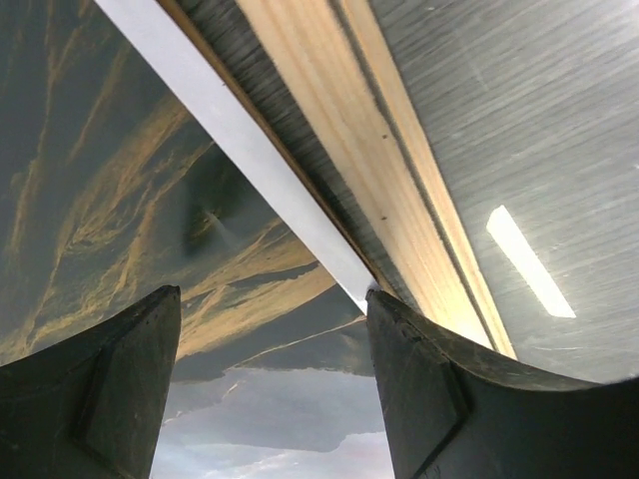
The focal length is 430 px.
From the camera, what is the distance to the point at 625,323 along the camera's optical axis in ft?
0.534

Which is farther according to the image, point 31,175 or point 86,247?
point 86,247

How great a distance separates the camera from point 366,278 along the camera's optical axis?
0.500ft

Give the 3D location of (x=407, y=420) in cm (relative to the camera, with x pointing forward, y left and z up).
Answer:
(10.6, -2.1, -4.4)

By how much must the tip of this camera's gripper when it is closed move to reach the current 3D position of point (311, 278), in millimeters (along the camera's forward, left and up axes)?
(6, -13, 5)

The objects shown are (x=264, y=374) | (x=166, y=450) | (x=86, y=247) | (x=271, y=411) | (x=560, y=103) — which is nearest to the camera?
(x=560, y=103)

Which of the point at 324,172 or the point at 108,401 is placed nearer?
the point at 108,401

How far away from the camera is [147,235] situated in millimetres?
144

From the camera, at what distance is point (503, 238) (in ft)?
0.450

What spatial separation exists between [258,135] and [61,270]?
0.104 m

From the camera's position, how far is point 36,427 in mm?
58

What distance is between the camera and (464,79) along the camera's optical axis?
0.338 ft

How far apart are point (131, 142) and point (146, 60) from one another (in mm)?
26

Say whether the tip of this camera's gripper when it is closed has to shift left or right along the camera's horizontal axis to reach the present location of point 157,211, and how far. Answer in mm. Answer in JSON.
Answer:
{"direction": "left", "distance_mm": 36}

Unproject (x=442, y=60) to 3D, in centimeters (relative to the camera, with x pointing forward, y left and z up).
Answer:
(10.0, -2.8, 4.0)

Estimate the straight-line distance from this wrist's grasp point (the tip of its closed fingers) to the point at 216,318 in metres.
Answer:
0.040

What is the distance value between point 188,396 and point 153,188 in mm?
142

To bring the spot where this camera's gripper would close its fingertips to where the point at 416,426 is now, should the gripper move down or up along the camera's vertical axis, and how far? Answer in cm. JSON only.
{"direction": "down", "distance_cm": 2.3}

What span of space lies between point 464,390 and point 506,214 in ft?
0.233

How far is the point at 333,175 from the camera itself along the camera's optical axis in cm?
12.5

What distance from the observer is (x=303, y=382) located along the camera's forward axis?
8.13 inches

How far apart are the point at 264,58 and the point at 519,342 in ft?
0.472

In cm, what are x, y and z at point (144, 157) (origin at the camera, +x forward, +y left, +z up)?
(12.2, 5.1, 2.4)

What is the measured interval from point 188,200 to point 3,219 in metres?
0.071

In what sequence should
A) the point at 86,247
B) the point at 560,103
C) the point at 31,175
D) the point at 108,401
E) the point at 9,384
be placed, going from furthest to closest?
1. the point at 86,247
2. the point at 31,175
3. the point at 560,103
4. the point at 108,401
5. the point at 9,384

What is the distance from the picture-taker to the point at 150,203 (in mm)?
134

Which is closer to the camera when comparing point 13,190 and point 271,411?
point 13,190
